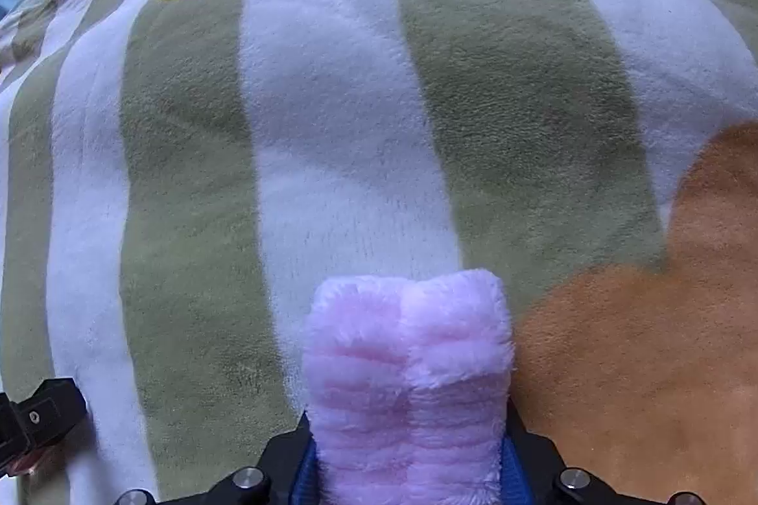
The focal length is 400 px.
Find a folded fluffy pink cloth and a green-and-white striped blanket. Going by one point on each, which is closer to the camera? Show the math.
Folded fluffy pink cloth: pixel (408, 410), depth ≈ 9.1 cm
Green-and-white striped blanket: pixel (473, 118), depth ≈ 12.3 cm
Depths: 9.1 < 12.3
Closer: folded fluffy pink cloth
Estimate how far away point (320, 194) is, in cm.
13.3
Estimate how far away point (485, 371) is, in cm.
8.9
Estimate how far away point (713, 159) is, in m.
0.106
